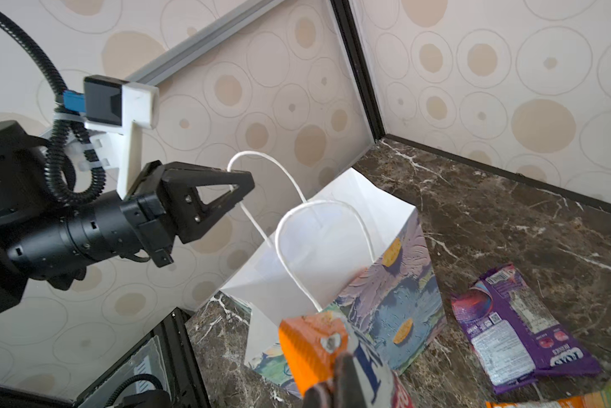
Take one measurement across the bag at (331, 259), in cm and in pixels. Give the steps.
Actual size ≈ 22.6 cm
Edge pixels: (223, 285), (423, 238)
Size in the image = sqrt((423 - 223)^2 + (285 - 238)^2) = 205 px
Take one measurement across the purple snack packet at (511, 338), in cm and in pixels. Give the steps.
Actual size ≈ 11.2 cm
Edge pixels: (479, 356), (553, 317)
Size in the image = sqrt((553 - 479)^2 + (356 - 317)^2) = 84 px
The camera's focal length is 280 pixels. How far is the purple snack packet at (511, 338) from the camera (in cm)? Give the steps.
Distance from the camera = focal length * actual size / size in the image = 280 * 11.2 / 84 = 37.3 cm
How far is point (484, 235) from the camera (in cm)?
53.1
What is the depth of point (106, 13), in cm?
45.6
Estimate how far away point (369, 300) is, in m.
0.279
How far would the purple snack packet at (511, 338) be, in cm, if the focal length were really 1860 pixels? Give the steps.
Distance from the camera = focal length * actual size / size in the image = 1860 * 11.2 / 84 = 248.0 cm
